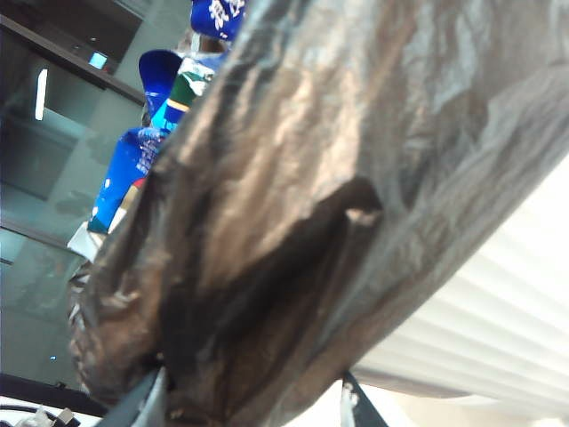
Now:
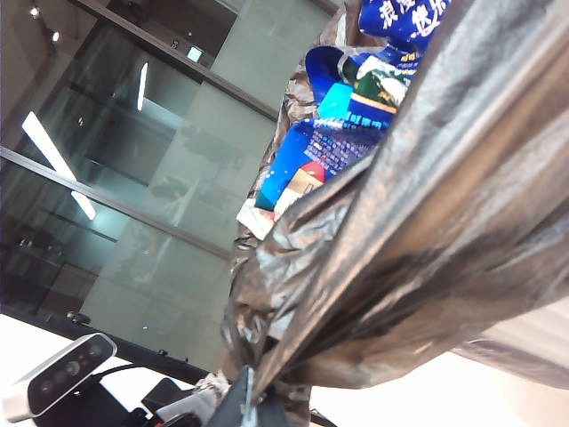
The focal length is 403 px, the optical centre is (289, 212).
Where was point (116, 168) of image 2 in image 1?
[16, 185]
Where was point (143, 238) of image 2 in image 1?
[46, 260]
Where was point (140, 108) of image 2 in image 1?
[39, 118]
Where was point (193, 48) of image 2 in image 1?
[97, 54]
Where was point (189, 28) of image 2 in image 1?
[93, 33]
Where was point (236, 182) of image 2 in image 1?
hidden
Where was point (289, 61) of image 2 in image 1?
hidden
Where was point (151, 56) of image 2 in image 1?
[50, 63]
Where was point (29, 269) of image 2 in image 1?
out of view
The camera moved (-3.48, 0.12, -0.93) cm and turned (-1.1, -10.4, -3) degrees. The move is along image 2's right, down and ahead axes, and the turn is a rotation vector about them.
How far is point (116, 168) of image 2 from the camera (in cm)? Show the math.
In image 1: (16, 185)
Lens distortion: small
Without the rotation = (16, 185) rotated by (1.1, 10.4, 3) degrees = (113, 169)
Parallax in x = 113 - 116 = -3 px, too small to triangulate
Depth ~ 277.1 cm
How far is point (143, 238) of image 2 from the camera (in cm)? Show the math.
In image 1: (46, 260)
Lens distortion: small
Without the rotation = (46, 260) rotated by (1.1, 10.4, 3) degrees = (135, 239)
Parallax in x = 135 - 143 = -8 px, too small to triangulate
Depth ~ 256.3 cm
